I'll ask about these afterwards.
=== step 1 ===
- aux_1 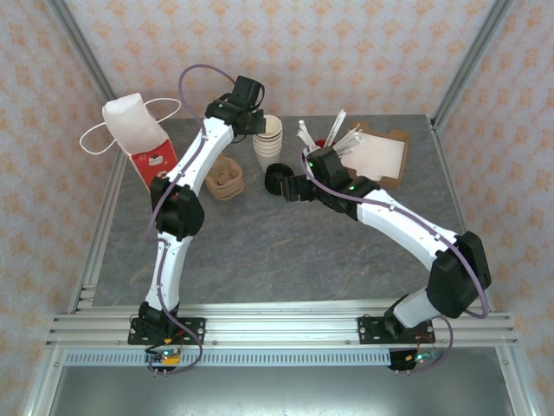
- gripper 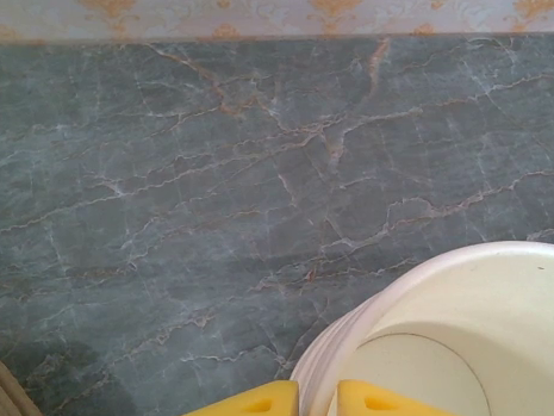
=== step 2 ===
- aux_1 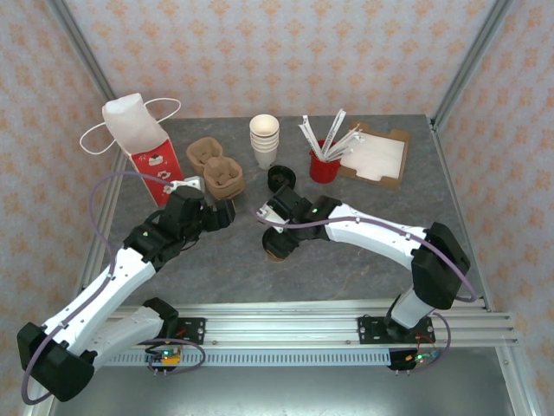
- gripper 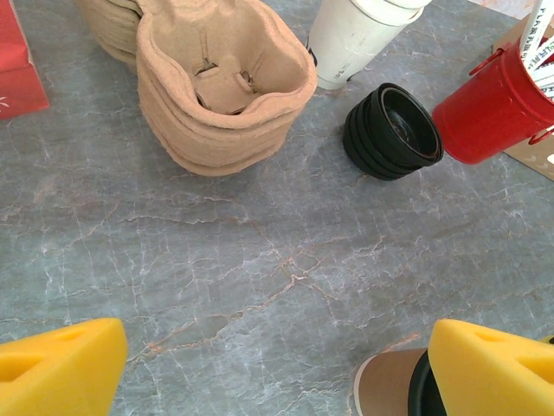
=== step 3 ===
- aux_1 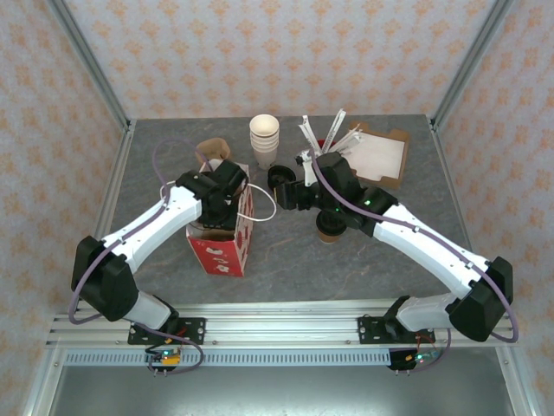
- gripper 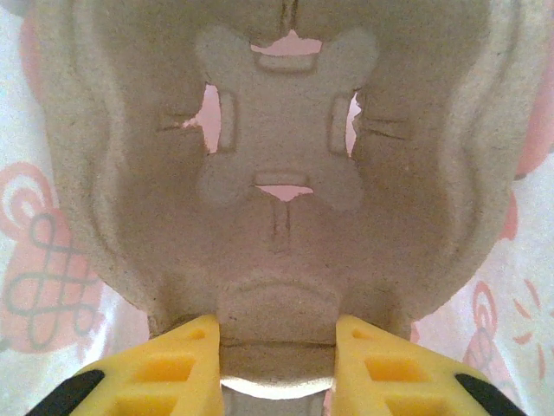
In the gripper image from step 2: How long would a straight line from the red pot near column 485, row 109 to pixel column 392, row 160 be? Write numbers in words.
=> Five inches.
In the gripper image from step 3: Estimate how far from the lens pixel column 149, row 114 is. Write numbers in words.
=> Three inches.
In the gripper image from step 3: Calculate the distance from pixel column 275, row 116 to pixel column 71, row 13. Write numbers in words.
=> Two inches.
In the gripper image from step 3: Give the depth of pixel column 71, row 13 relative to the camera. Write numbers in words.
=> Three inches.
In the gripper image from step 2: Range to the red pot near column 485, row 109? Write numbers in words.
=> Fourteen inches.
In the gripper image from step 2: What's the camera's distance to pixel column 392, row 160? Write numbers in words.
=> Twelve inches.
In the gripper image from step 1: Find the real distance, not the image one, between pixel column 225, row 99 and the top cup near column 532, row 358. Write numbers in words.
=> Nine inches.
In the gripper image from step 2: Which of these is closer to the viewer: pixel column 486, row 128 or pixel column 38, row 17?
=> Pixel column 38, row 17.
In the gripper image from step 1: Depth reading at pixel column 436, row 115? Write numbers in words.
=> Twelve inches.
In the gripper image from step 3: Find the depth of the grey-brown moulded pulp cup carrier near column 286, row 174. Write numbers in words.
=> Four inches.
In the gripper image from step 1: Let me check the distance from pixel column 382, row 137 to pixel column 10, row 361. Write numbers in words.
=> Ten inches.
